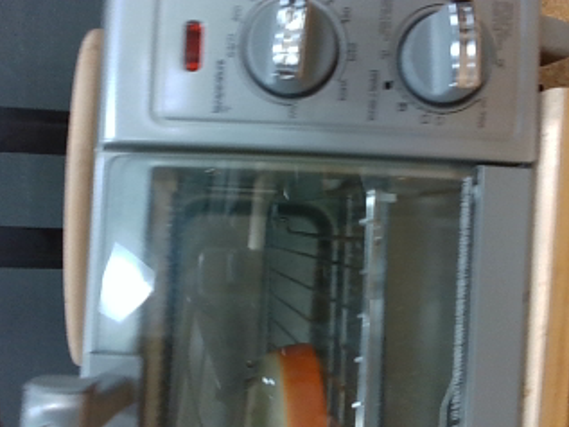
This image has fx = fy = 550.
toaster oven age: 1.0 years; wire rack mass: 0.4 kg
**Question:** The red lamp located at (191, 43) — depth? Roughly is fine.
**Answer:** About 22 centimetres

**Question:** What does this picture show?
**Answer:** It shows a close view of a silver toaster oven with control knobs and a glass door.

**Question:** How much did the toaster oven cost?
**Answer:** Can't tell from the photo.

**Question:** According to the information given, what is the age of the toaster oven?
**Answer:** 1.0 years

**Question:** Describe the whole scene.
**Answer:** A silver toaster oven fills most of the view, with two round knobs and a small red light on its control panel. Through the glass door you can see a wire rack and an orange and pale object inside. Wooden surfaces appear at the sides, with a dark background on the left.

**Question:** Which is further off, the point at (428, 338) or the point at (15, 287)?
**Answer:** The point at (15, 287)

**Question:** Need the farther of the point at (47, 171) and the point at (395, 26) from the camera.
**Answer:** The point at (47, 171)

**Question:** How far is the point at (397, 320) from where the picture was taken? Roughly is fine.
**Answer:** About 25 centimetres

